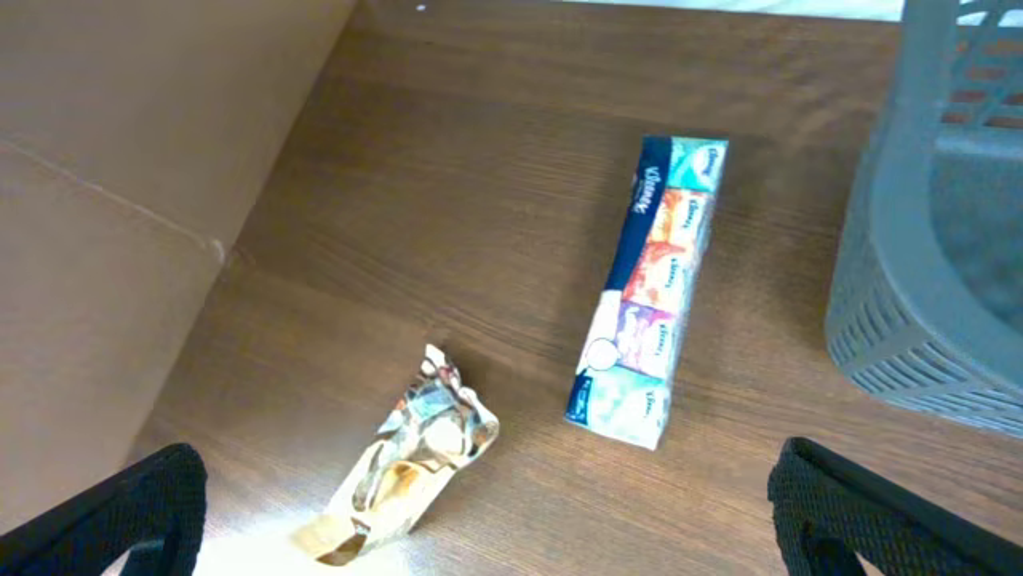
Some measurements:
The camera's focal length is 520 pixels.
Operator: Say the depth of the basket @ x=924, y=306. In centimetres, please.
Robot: 17.3
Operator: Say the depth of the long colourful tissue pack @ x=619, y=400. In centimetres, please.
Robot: 40.3
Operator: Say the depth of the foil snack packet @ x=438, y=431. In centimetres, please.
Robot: 44.7
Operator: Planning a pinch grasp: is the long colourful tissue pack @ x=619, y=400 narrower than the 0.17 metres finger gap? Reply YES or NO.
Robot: YES.
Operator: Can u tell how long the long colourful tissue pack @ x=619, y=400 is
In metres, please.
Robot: 0.266
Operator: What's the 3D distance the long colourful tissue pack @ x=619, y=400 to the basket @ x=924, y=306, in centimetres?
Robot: 25.1
